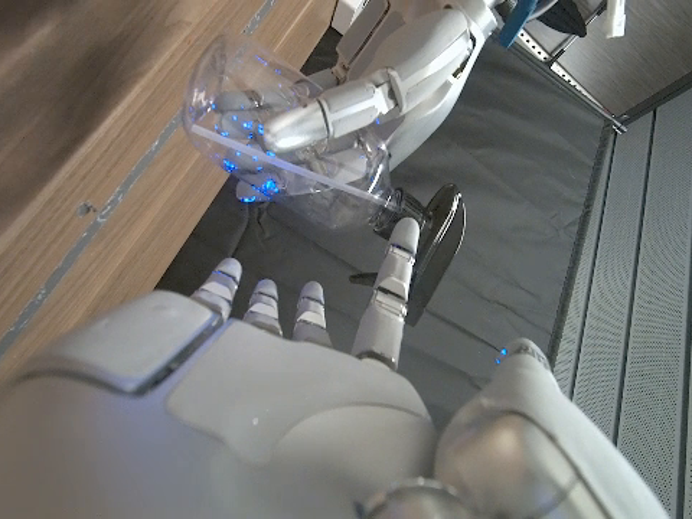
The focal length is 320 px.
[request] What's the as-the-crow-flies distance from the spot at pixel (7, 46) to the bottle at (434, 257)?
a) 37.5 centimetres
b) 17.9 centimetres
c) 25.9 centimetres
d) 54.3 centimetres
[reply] c
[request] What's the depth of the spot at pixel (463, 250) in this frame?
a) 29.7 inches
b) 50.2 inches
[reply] a
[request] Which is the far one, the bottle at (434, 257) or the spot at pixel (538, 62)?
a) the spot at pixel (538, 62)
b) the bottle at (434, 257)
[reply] a
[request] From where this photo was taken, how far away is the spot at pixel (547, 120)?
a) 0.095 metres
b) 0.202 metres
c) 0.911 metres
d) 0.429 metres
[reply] c
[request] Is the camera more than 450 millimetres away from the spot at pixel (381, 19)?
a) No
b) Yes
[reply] a
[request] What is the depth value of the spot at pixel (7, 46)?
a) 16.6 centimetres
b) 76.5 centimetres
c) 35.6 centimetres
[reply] a
